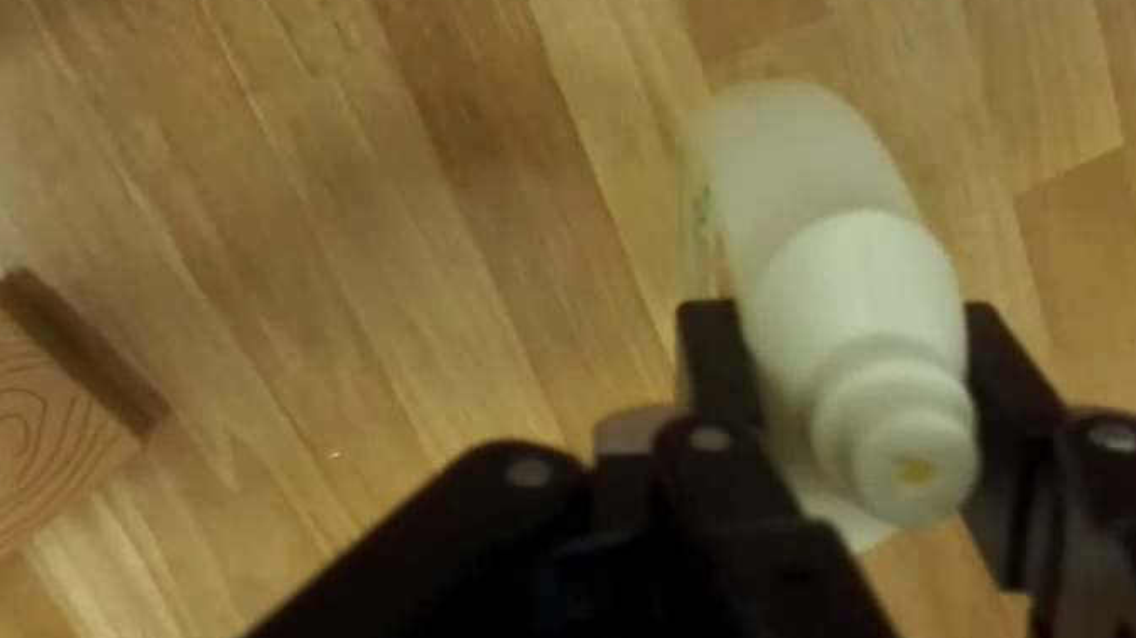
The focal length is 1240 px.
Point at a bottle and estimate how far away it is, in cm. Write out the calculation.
Location: (812, 245)
Opposite edges: (749, 347), (943, 250)
Span in the image = sqrt((943 - 749)^2 + (347 - 250)^2) = 217 px
Actual span: about 2.8 cm
Distance from the camera = focal length * actual span / span in the image = 1240 * 2.8 / 217 = 16.0 cm
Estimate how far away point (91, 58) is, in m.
0.211
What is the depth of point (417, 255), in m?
0.233
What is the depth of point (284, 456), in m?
0.240
